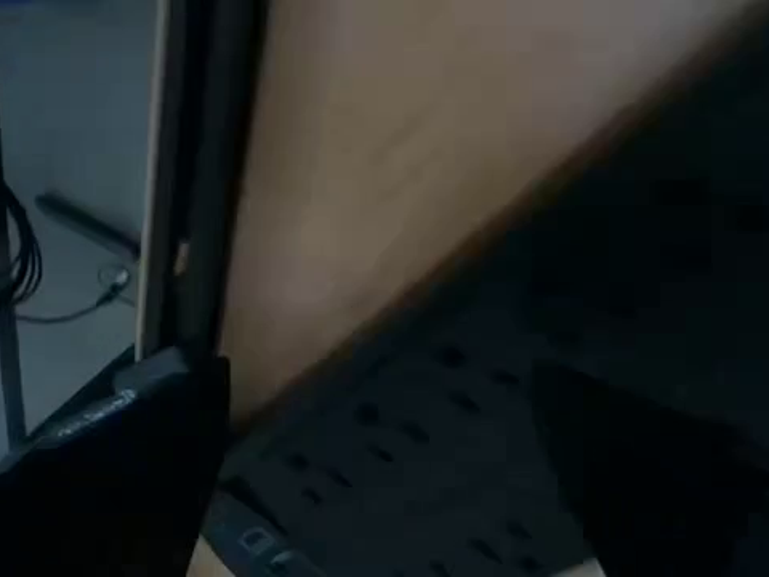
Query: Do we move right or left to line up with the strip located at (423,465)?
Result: Right
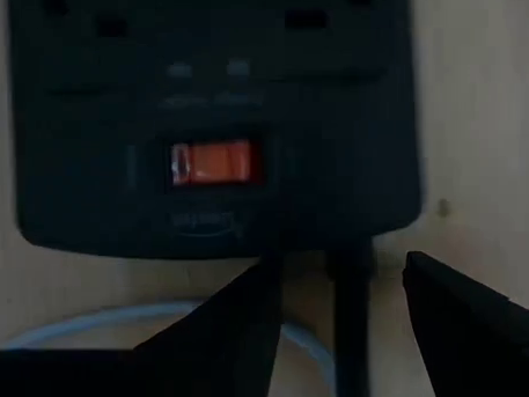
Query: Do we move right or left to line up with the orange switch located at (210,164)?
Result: Left
